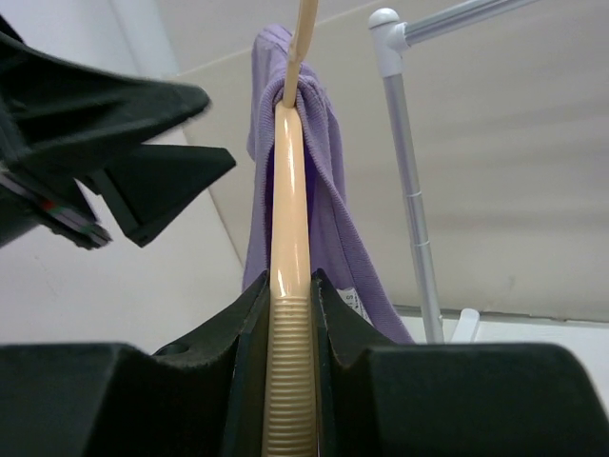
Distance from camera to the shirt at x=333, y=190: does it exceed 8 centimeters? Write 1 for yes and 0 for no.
1
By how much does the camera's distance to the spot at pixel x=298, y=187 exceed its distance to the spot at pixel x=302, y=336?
5.9 centimeters
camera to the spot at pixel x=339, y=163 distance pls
20.3 centimeters
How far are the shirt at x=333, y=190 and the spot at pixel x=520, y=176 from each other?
53.3 centimeters
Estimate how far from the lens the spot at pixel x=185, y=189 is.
22.5 centimeters
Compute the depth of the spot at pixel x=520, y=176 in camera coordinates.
59.1 centimeters
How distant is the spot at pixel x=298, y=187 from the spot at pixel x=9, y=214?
15.0 centimeters
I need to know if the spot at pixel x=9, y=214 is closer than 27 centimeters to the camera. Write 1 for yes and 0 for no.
1
